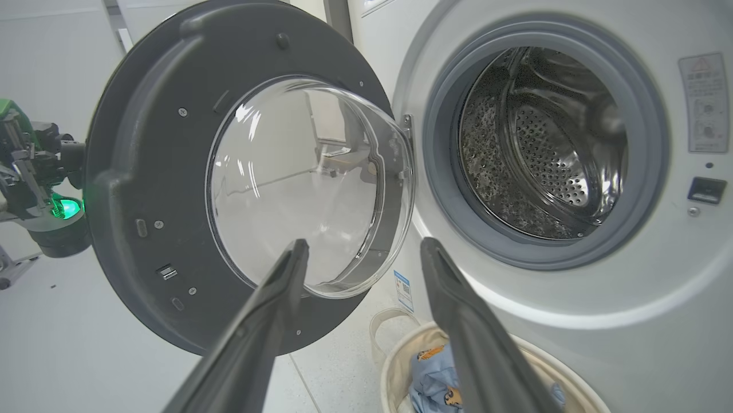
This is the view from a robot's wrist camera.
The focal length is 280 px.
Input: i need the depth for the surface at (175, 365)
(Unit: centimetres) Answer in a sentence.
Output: In this image, the depth of the surface at (175, 365) is roughly 73.5cm.
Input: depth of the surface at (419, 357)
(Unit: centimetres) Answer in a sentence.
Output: In this image, the depth of the surface at (419, 357) is roughly 43.8cm.
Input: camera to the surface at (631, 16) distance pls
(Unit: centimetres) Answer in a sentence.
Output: The estimated depth of the surface at (631, 16) from the camera is 23.9cm.
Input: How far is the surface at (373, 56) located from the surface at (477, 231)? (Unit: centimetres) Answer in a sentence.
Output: The straight-line distance between the surface at (373, 56) and the surface at (477, 231) is 38.3cm.
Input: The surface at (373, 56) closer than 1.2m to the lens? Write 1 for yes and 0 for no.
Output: 1
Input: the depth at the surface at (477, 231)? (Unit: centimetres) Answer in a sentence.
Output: Relative to the camera, the surface at (477, 231) sits at a depth of 49.8cm.
